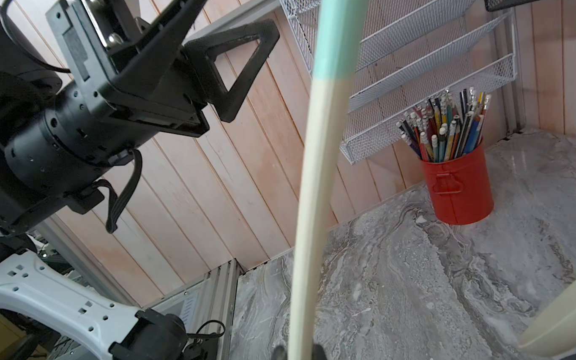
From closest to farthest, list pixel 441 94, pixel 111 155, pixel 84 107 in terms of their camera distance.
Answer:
pixel 84 107 < pixel 111 155 < pixel 441 94

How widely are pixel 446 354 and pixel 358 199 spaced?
40.0 centimetres

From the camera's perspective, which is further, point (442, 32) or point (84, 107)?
point (442, 32)

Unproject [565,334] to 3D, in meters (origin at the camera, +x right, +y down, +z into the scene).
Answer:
(0.156, 0.081, 0.147)

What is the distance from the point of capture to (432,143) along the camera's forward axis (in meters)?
0.401

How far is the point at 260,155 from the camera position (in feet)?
2.049

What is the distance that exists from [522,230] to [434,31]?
35.7 centimetres

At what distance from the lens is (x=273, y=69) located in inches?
22.46

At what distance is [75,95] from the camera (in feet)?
0.622

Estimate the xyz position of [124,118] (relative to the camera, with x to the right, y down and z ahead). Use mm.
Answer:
(-97, -34, 178)

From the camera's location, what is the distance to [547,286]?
311 mm

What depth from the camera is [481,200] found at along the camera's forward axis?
42.8cm

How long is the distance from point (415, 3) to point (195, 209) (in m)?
0.591

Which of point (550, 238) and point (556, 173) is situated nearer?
point (550, 238)

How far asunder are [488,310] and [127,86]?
415 mm

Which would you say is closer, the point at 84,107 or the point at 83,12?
the point at 83,12

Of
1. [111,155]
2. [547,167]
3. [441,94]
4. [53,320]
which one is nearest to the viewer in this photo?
[111,155]

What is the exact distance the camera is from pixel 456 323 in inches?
12.93

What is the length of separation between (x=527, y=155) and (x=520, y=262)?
9.98 inches

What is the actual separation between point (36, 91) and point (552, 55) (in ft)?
2.413

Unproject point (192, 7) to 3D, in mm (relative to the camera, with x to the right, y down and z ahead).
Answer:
(-47, -79, 148)

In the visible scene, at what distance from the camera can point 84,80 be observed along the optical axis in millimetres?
163

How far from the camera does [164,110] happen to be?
186 millimetres
